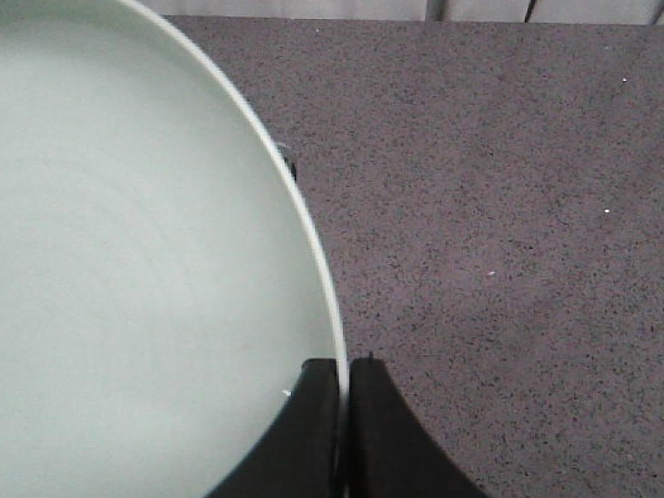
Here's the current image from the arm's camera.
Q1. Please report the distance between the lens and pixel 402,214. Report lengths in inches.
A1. 19.4

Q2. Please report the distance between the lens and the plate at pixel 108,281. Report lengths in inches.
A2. 6.2

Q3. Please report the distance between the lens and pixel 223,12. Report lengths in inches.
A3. 24.6

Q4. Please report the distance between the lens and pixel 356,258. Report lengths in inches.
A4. 18.3

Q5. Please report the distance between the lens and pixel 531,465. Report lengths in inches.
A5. 14.9

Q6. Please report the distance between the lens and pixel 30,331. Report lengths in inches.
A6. 6.5

